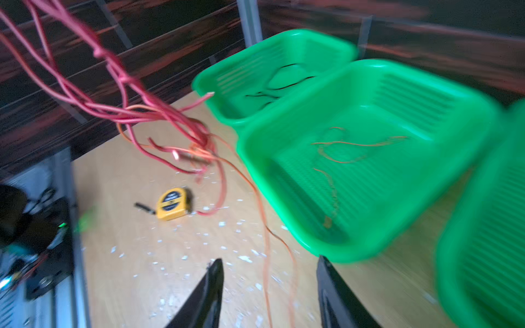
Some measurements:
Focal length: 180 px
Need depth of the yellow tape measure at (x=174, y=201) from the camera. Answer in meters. approx. 0.367 meters
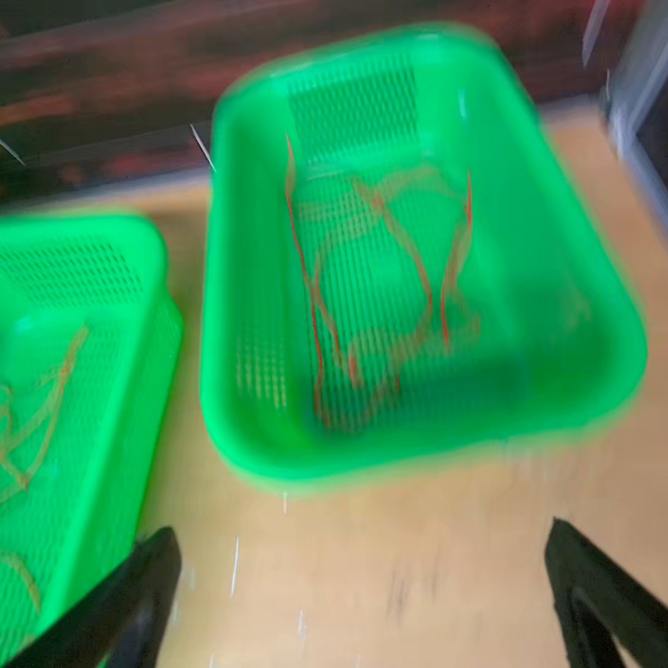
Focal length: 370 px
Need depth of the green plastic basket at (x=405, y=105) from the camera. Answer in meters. approx. 0.400 meters
